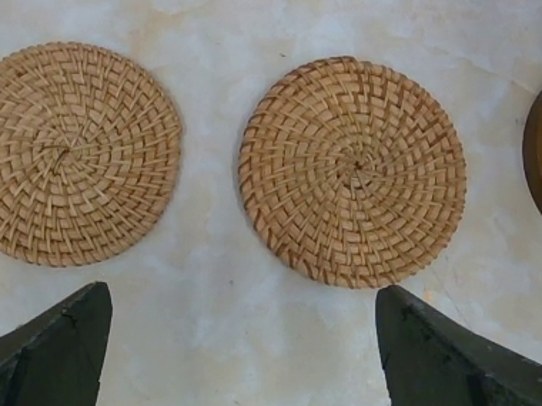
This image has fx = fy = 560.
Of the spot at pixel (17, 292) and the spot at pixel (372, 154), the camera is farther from the spot at pixel (372, 154).
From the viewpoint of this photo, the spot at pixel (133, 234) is 9.2 in away.
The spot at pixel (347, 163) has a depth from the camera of 10.2 in.
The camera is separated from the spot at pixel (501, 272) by 10.5 in.
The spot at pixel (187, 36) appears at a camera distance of 10.2 in.
